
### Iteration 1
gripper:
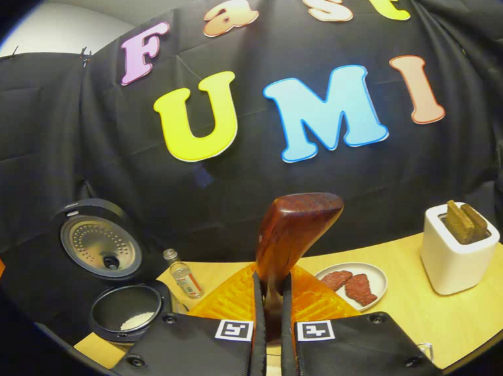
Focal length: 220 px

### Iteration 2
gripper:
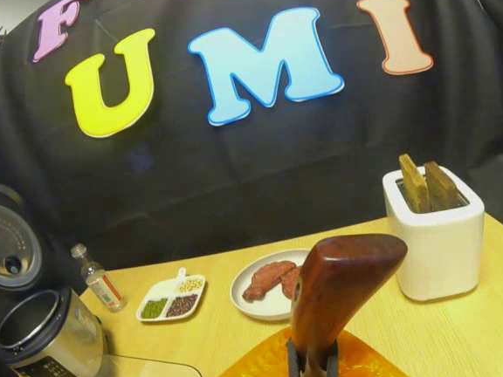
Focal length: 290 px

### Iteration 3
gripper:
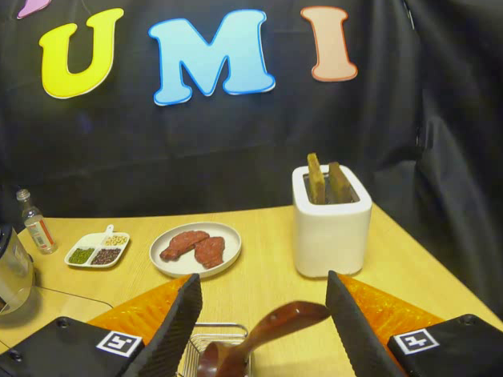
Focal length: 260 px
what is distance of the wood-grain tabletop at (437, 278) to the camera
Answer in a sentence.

From where the picture was taken, the wood-grain tabletop at (437, 278) is about 14 in away.

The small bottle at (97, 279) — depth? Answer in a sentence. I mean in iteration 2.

From the lens, the small bottle at (97, 279) is about 22 in away.

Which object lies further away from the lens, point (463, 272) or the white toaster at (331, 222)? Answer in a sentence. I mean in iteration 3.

Of point (463, 272) and the white toaster at (331, 222), the one farther from the camera is point (463, 272).

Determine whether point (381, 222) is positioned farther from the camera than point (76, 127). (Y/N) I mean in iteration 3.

N

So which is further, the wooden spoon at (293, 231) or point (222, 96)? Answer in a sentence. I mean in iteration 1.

Depth comparison of the wooden spoon at (293, 231) and point (222, 96): the farther is point (222, 96).

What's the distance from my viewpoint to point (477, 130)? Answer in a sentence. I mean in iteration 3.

Point (477, 130) has a depth from the camera of 20 in.

